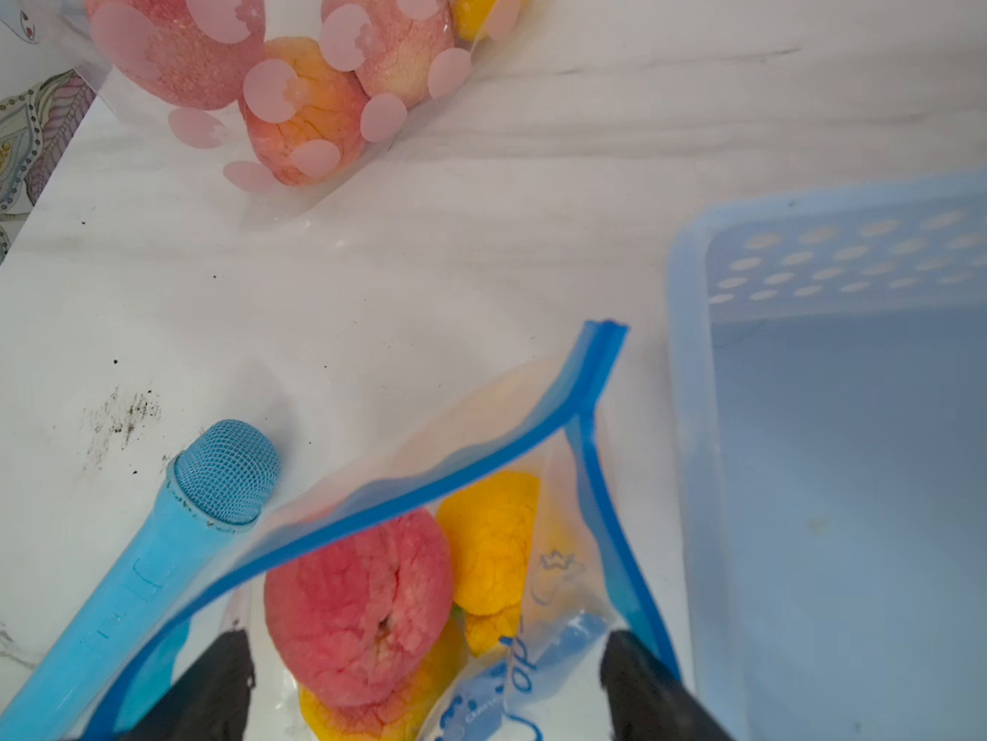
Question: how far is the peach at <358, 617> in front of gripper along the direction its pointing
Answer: Roughly 37 mm.

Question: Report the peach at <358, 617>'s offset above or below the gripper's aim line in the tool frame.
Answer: Down by 32 mm.

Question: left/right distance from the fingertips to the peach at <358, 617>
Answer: Left by 20 mm.

